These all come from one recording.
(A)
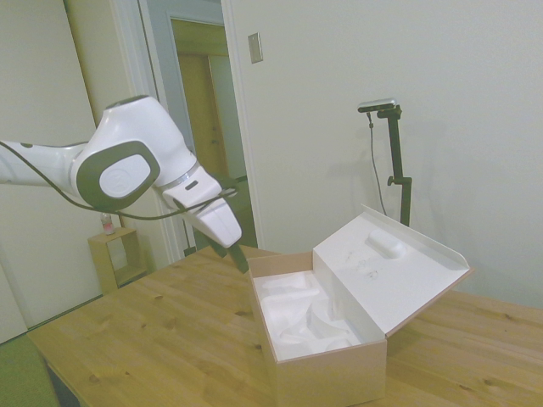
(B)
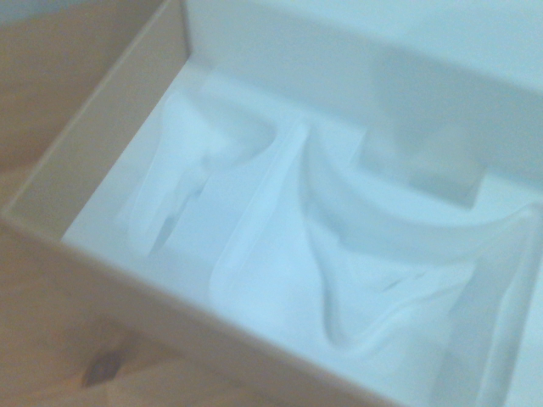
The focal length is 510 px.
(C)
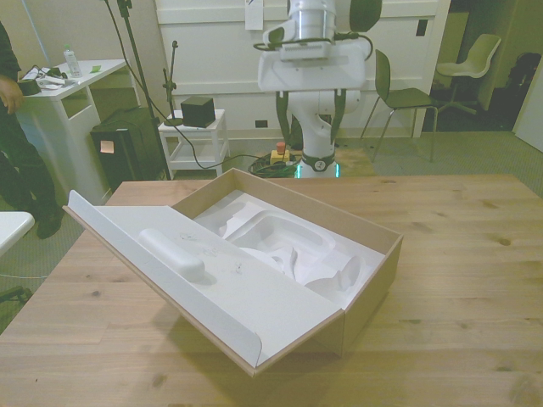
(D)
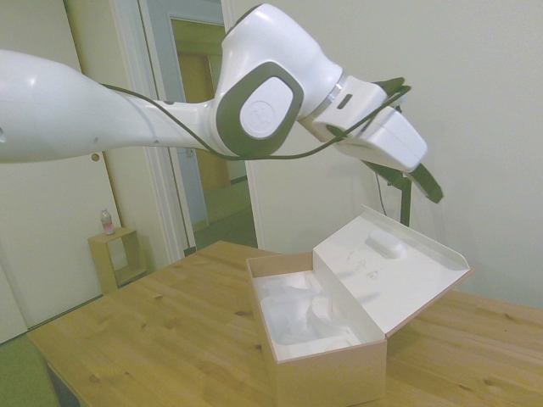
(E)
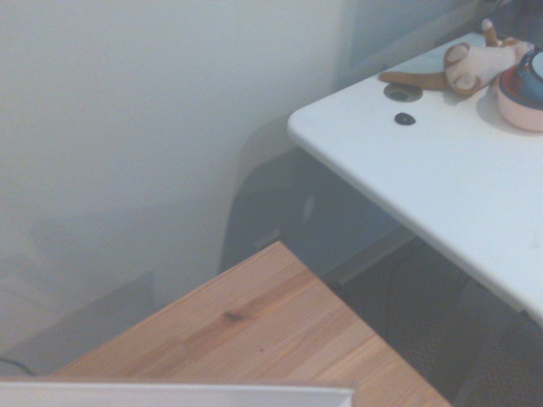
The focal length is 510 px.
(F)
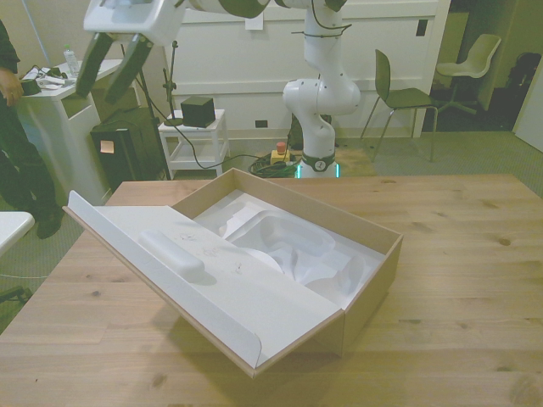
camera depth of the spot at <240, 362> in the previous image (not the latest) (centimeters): 55.7
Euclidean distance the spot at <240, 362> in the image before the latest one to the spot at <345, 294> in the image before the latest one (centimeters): 100.1
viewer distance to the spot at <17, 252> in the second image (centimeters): 44.8
